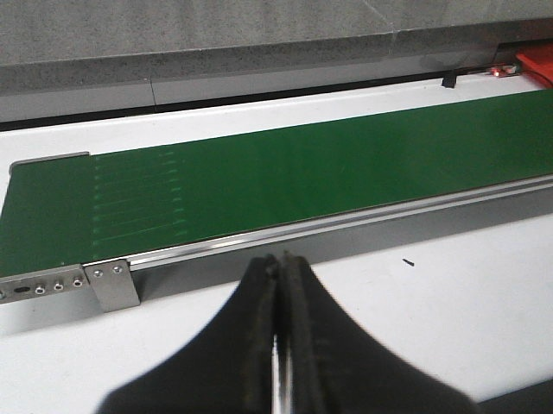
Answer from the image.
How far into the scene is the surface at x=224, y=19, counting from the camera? 657 mm
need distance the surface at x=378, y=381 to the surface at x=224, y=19 668 mm
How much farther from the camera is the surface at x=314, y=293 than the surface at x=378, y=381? 33 mm
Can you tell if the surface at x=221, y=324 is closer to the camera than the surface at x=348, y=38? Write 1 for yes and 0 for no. 1
